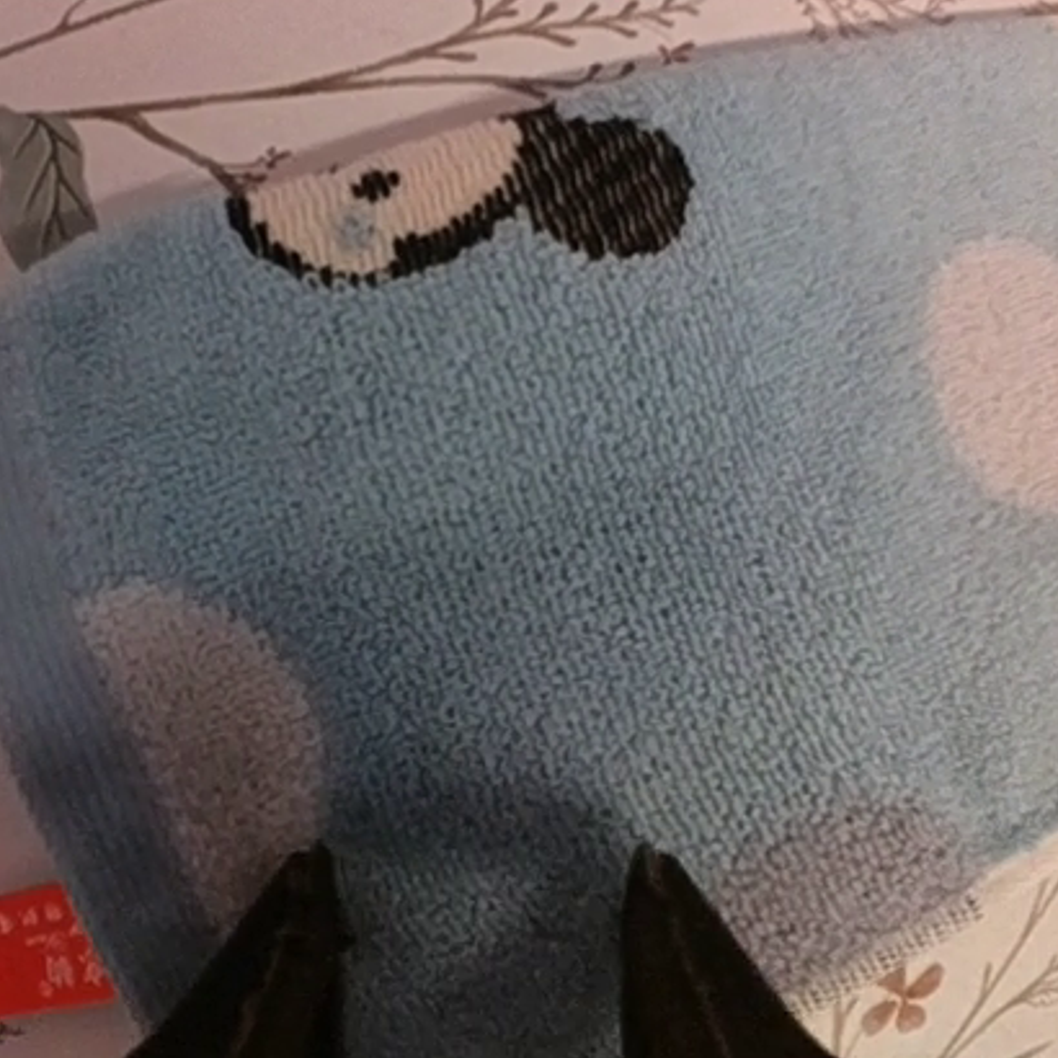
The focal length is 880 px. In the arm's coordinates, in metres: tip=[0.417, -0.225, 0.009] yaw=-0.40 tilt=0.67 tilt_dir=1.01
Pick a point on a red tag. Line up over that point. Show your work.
Red tag: at (1, 958)
Where the gripper would land: (480, 890)
Offset right in the image ~ -0.061 m
Offset up in the image ~ -0.014 m
Image right, in the arm's axes = (cos(yaw), sin(yaw)) = (cos(-0.40), sin(-0.40)) = (0.921, -0.389)
Image up, in the arm's axes = (-sin(yaw), cos(yaw)) = (0.389, 0.921)
Move = offset right * image right + offset up * image up = -0.061 * (0.921, -0.389) + (-0.014) * (0.389, 0.921) = (-0.062, 0.011) m
Target = tip + move = (0.417, -0.225) + (-0.062, 0.011) = (0.355, -0.214) m
Distance to move = sqrt((-0.062)**2 + 0.011**2) = 0.063 m
Lined up before the move (within 0.02 m)? 0.063 >= 0.02, so no
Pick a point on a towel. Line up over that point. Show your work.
Towel: at (757, 463)
Where the gripper would land: (480, 890)
Offset right in the image ~ 0.035 m
Offset up in the image ~ 0.052 m
Image right, in the arm's axes = (cos(yaw), sin(yaw)) = (cos(-0.40), sin(-0.40)) = (0.921, -0.389)
Image up, in the arm's axes = (-sin(yaw), cos(yaw)) = (0.389, 0.921)
Move = offset right * image right + offset up * image up = 0.035 * (0.921, -0.389) + 0.052 * (0.389, 0.921) = (0.052, 0.034) m
Target = tip + move = (0.417, -0.225) + (0.052, 0.034) = (0.469, -0.191) m
Distance to move = sqrt(0.052**2 + 0.034**2) = 0.062 m
Lined up before the move (within 0.02 m)? 0.062 >= 0.02, so no
